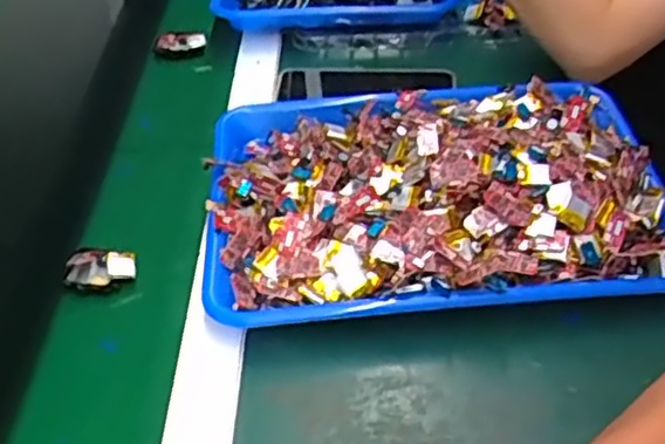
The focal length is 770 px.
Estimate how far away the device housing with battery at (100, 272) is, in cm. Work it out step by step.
Edge pixels: (64, 269), (137, 269)
Actual size ~ 5.2 cm
Size in the image = 137 - 64 = 73 px
Distance from the camera = focal length * actual size / size in the image = 770 * 5.2 / 73 = 54.8 cm
